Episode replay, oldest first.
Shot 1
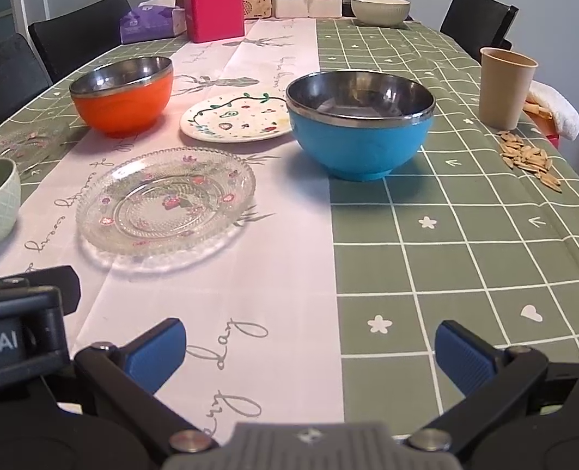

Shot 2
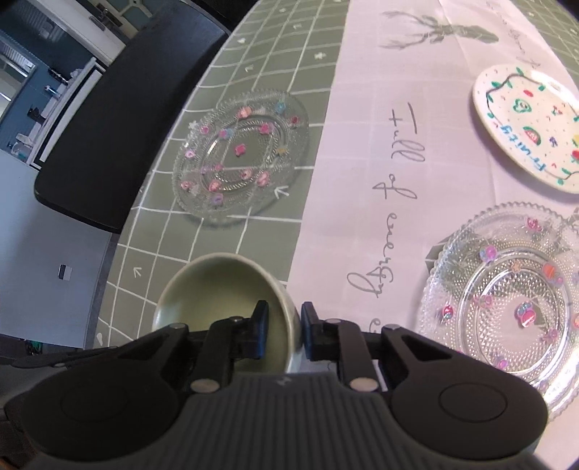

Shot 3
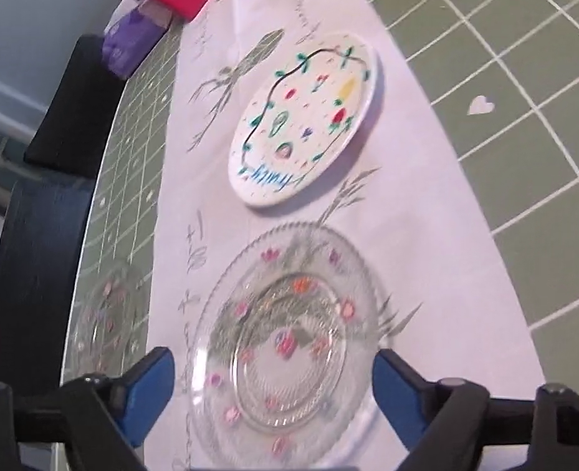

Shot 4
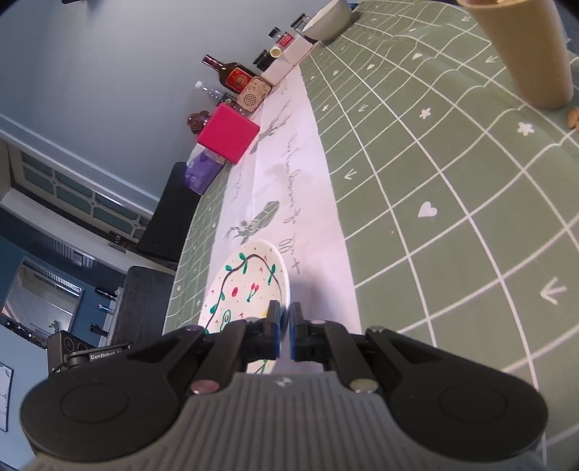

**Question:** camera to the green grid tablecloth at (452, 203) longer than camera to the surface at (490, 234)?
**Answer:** Yes

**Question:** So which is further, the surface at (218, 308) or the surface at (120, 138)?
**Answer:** The surface at (120, 138)

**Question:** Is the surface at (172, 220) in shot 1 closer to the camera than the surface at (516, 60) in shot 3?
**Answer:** No

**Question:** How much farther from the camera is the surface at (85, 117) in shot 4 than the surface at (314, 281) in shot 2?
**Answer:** 26.7 inches

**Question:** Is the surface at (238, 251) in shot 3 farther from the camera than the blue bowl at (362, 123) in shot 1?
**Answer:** Yes

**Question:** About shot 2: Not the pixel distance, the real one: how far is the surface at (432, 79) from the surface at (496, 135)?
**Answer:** Roughly 3.4 inches

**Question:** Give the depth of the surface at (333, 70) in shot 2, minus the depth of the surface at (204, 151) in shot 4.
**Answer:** -19.4 inches

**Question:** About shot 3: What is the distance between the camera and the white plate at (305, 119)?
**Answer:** Roughly 12.8 inches

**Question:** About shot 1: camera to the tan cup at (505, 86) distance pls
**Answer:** Roughly 15.6 inches

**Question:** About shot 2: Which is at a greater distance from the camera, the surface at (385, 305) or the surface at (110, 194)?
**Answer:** The surface at (110, 194)

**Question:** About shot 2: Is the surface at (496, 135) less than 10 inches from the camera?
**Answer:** Yes

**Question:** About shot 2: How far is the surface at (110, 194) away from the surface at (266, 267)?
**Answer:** Roughly 9.1 inches

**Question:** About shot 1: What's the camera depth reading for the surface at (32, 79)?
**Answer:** Roughly 24.6 inches

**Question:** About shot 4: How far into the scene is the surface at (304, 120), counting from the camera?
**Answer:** Roughly 16.5 inches

